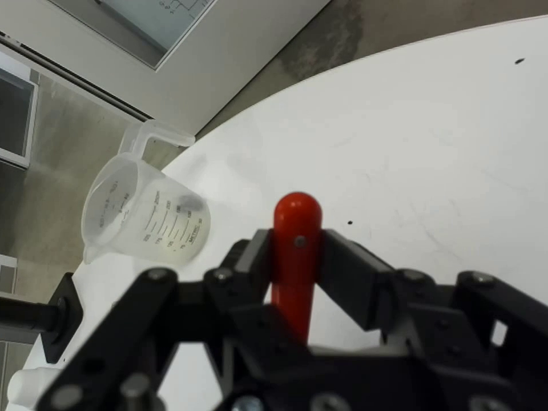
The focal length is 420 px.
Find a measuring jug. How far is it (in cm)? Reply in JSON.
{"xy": [145, 221], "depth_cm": 32.8}
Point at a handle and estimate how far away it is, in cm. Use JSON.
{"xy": [153, 129], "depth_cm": 36.1}
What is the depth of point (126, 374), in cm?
8.6
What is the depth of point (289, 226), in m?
0.152
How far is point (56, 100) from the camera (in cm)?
351.6
